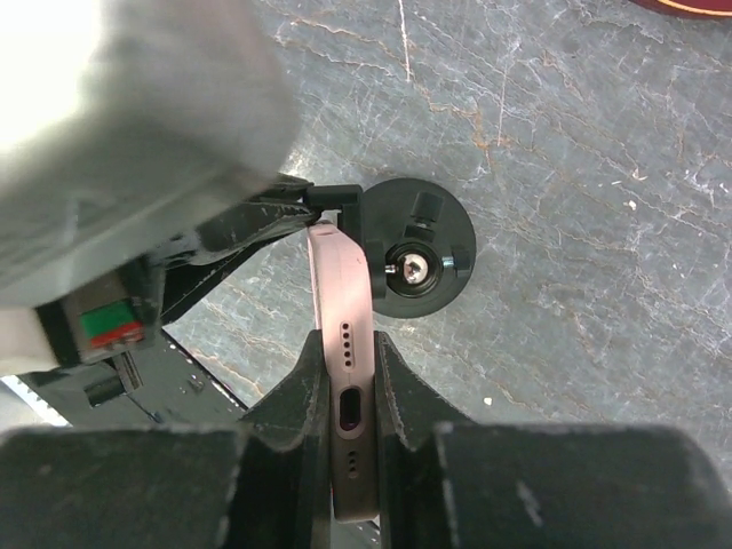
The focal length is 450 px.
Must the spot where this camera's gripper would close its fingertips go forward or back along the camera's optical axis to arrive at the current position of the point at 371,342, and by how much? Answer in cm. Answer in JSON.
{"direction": "back", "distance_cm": 4.5}

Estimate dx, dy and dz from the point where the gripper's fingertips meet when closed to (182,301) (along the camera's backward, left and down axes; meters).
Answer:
(-0.010, 0.063, -0.011)

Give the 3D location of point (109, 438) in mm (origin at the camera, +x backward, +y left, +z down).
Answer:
(-34, 20, 13)

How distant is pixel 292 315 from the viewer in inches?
14.86

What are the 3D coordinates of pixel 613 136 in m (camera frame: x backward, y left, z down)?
(-0.361, -0.203, -0.113)

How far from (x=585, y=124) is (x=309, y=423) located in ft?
1.220

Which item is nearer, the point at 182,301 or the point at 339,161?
the point at 182,301

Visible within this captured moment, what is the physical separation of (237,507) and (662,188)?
430 mm

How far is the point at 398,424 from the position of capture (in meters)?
0.074

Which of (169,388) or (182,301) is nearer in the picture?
(182,301)

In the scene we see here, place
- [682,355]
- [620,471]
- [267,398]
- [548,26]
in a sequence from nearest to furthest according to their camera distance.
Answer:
[620,471] → [267,398] → [548,26] → [682,355]

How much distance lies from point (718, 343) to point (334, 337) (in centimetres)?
42.0

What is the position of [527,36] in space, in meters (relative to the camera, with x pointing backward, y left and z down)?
(-0.353, -0.131, -0.191)

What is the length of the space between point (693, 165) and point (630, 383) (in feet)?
0.622

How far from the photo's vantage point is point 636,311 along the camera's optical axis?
0.377 metres

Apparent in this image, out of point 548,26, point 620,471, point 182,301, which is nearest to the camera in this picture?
point 620,471

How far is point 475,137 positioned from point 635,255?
167 mm

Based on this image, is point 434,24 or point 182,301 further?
point 434,24

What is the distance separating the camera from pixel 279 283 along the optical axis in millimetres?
375

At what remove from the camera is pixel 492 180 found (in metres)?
0.365

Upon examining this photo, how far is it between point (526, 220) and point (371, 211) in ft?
0.433

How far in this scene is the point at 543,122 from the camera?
0.360 m

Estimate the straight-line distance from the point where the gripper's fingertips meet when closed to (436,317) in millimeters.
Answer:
237

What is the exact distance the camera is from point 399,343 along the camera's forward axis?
0.380 m

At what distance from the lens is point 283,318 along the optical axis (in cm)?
37.8

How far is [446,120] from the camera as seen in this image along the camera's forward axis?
1.182 ft

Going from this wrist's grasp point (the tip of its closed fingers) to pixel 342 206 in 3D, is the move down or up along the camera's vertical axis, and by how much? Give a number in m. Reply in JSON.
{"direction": "up", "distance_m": 0.048}
